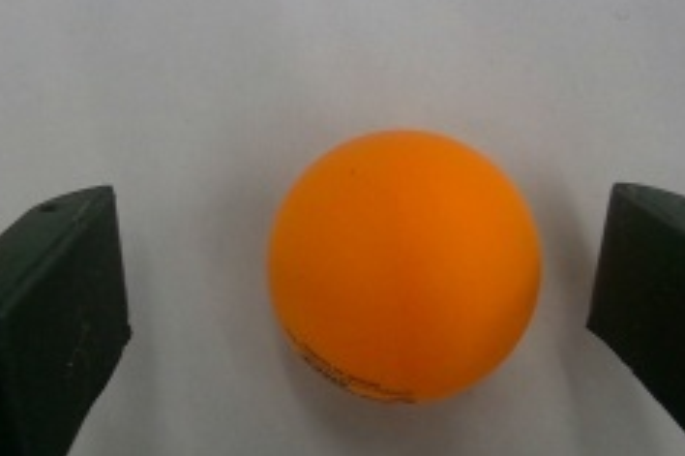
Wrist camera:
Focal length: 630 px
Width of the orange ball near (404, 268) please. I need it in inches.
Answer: 1.5 in.
